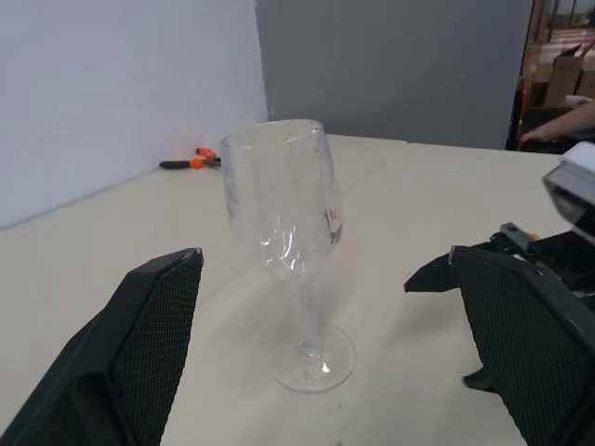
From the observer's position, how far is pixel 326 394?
0.257 metres

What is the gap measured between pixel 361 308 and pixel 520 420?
0.257 m

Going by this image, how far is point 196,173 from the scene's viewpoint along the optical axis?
714 mm

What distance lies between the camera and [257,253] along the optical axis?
0.761ft

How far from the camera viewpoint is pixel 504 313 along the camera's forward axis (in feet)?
0.259

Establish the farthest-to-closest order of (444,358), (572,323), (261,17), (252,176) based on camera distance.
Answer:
(261,17), (444,358), (252,176), (572,323)

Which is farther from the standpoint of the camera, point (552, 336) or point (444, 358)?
point (444, 358)

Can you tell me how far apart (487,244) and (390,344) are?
106mm

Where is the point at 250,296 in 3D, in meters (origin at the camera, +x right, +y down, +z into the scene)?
(-0.046, 0.070, 0.355)

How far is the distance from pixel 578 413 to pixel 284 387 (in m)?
0.228

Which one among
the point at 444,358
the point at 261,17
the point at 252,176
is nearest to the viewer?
the point at 252,176

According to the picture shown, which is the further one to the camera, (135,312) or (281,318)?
(281,318)

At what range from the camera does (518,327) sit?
0.074 metres

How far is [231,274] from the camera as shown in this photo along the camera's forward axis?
0.393 m

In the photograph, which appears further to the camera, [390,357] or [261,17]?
[261,17]

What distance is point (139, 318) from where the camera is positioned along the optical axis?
66 mm

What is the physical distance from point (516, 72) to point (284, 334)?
732 millimetres

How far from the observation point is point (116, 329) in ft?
0.207

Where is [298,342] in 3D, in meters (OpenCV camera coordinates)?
(0.000, 0.096, 0.299)

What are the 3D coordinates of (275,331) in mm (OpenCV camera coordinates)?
(-20, 90, 312)

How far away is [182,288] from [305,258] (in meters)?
0.150

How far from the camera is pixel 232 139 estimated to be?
217 mm
